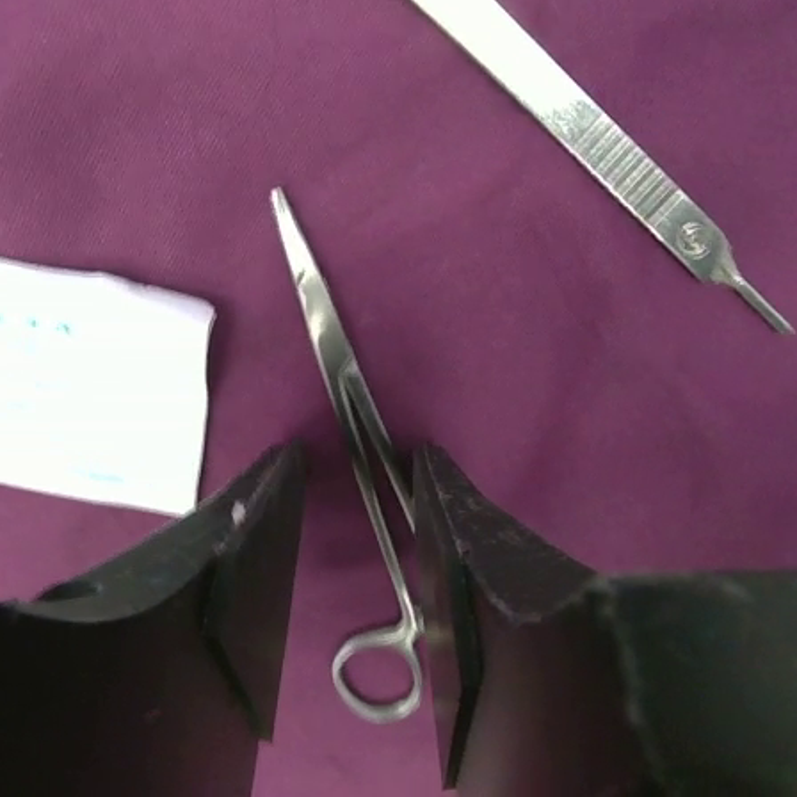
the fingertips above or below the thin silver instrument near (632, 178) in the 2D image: below
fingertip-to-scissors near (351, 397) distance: 1.7 cm
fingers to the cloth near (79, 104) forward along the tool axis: 3.1 cm
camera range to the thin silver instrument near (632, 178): 12.5 cm
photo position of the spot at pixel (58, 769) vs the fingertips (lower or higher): lower
